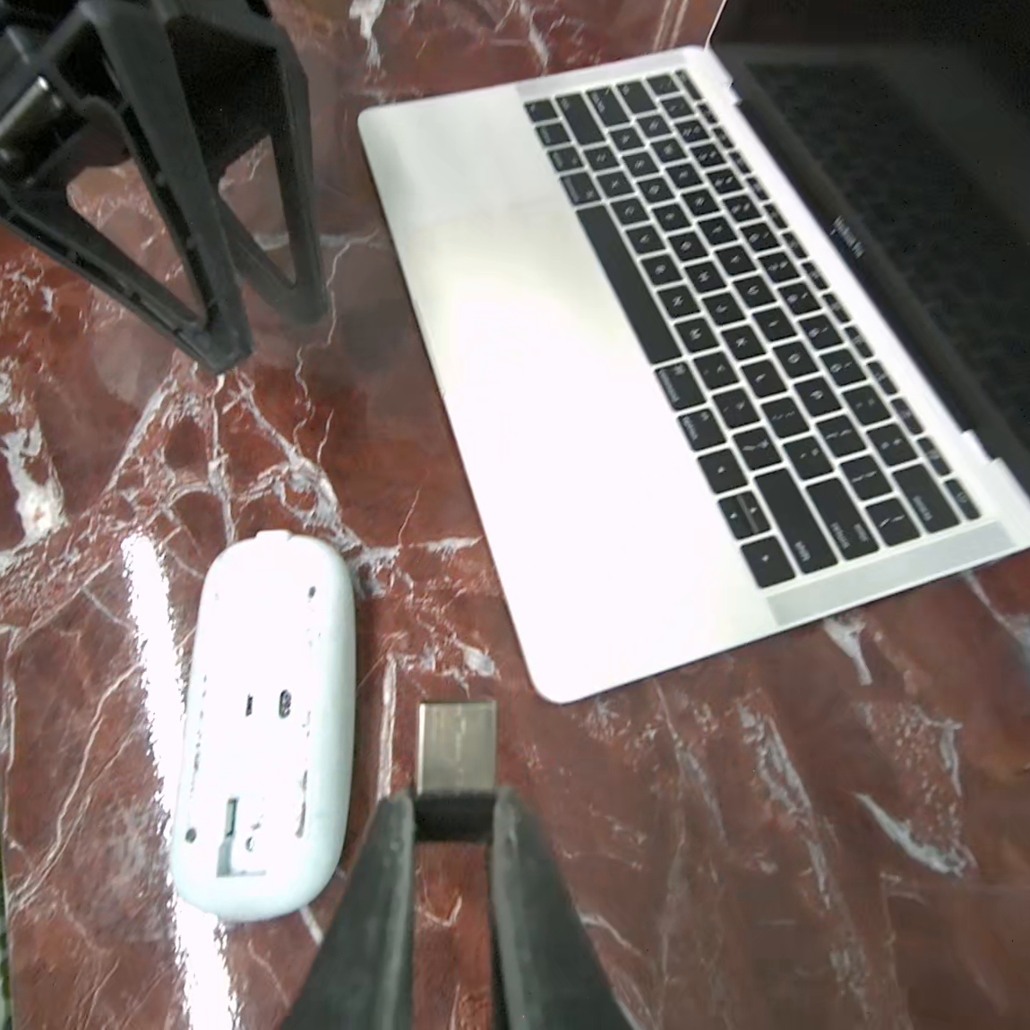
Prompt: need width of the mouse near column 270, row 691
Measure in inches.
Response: 2.1 in.

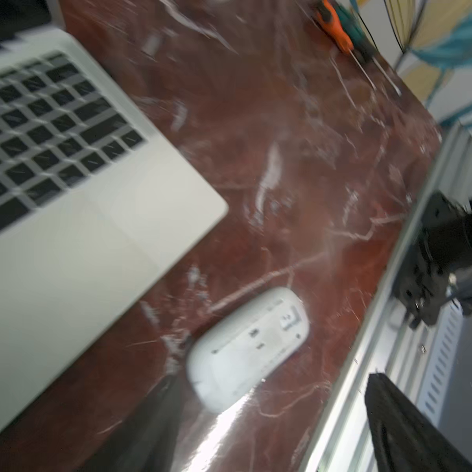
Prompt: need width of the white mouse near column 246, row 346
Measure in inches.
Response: 2.2 in.

